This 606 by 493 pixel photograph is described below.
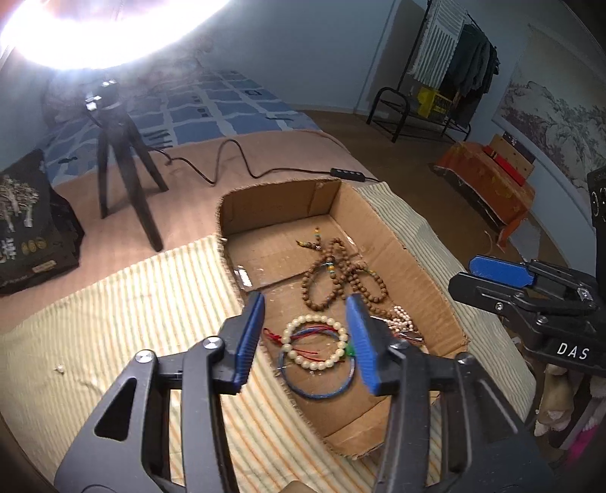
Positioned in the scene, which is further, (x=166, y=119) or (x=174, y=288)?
(x=166, y=119)

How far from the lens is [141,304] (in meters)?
0.191

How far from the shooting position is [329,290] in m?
0.249

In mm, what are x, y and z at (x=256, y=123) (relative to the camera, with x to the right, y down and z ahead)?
(-121, -299, 543)

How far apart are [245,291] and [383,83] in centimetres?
222.5

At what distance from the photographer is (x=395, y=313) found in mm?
240

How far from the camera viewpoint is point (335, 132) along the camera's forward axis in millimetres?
1435

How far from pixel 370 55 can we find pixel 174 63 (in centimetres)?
156.3

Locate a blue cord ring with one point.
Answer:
(318,396)

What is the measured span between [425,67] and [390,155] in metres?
0.867

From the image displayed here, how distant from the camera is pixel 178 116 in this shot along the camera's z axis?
1.698 ft

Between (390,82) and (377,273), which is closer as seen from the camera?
(377,273)

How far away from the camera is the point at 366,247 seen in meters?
0.285

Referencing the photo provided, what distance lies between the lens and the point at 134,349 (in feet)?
0.525

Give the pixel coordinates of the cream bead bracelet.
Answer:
(316, 343)

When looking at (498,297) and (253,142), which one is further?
(253,142)

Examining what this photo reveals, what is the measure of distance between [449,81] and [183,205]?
2329 millimetres

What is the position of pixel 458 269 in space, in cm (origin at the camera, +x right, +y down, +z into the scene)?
(26.3, 5.2, 33.3)

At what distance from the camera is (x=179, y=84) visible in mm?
707
